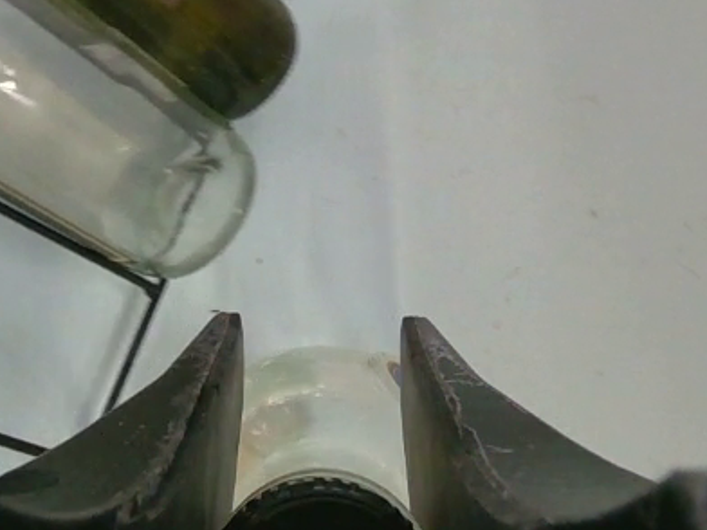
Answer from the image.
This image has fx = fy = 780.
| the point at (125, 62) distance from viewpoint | 31 centimetres. |
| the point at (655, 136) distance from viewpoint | 44 centimetres. |
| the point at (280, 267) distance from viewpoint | 40 centimetres. |
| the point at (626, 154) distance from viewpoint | 44 centimetres. |
